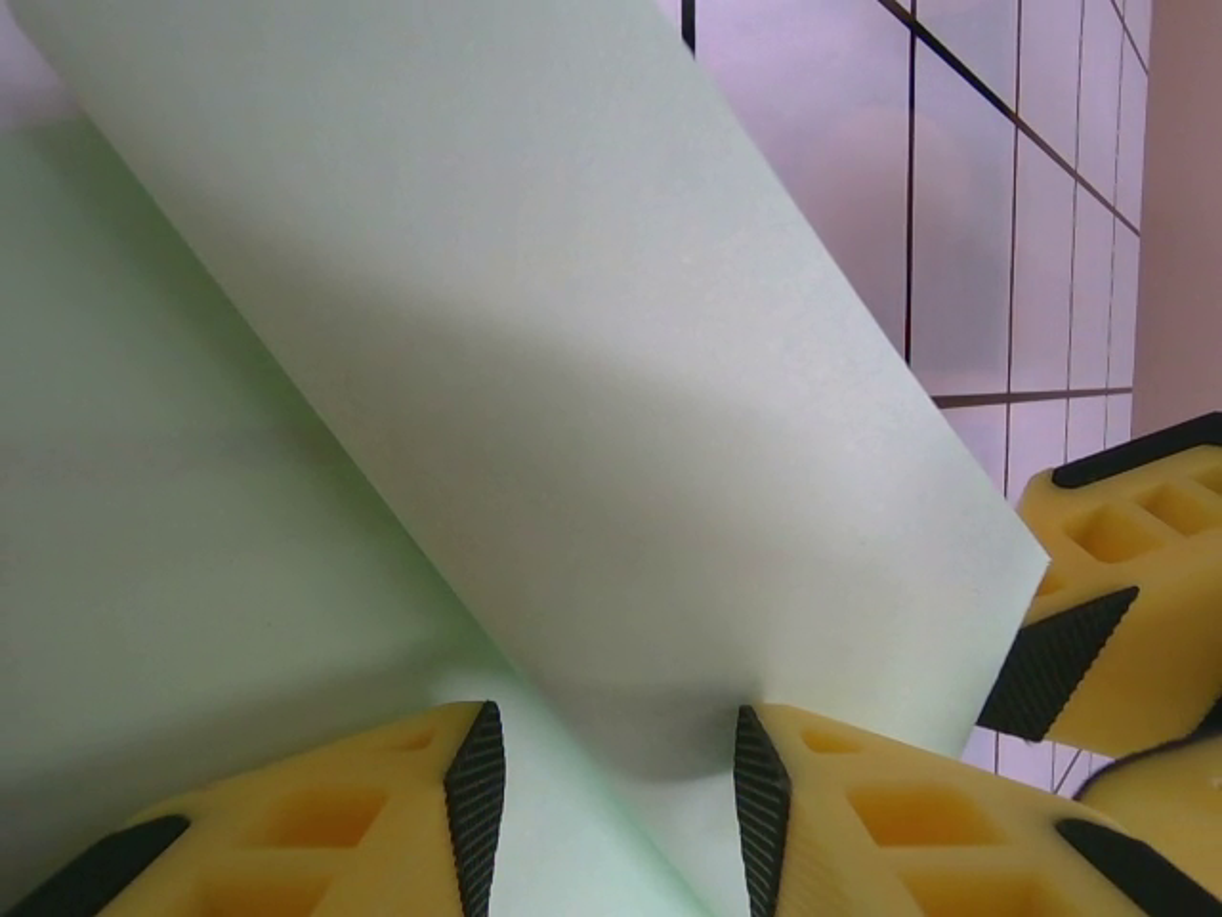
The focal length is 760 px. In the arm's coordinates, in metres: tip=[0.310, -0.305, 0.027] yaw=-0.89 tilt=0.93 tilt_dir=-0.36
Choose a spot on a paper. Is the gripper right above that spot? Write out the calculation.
Paper: at (499, 228)
Spot straight below the gripper: (608, 734)
Gap right in the picture ≈ -0.018 m
Gap up in the picture ≈ 0.059 m
Picture right, in the arm's axes = (cos(yaw), sin(yaw)) = (cos(-0.89), sin(-0.89)) = (0.629, -0.777)
Picture up, in the arm's axes = (-sin(yaw), cos(yaw)) = (0.777, 0.629)
Move = gap right * picture right + gap up * picture up = -0.018 * (0.629, -0.777) + 0.059 * (0.777, 0.629) = (0.035, 0.051) m
Goal = tip + move = (0.310, -0.305) + (0.035, 0.051) = (0.345, -0.254) m
Length of the move = sqrt(0.035^2 + 0.051^2) = 0.062 m
Lined up (within 0.02 m)? 0.062 >= 0.02, so no
